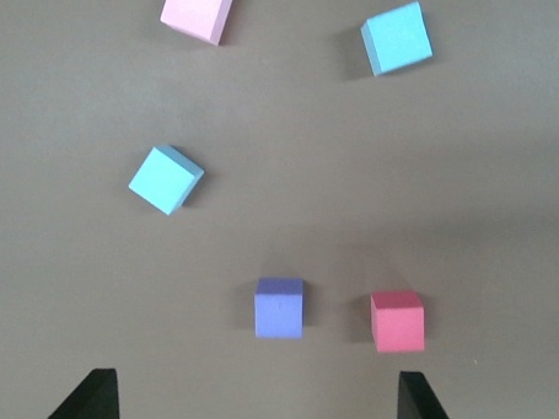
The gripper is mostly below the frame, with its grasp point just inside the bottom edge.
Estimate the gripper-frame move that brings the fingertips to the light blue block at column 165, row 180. Left 5.5 inches; up 2.9 inches; forward 16.6 inches
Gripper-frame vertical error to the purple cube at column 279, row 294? Down 2.9 inches
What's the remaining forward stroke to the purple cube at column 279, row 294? 17.4 inches
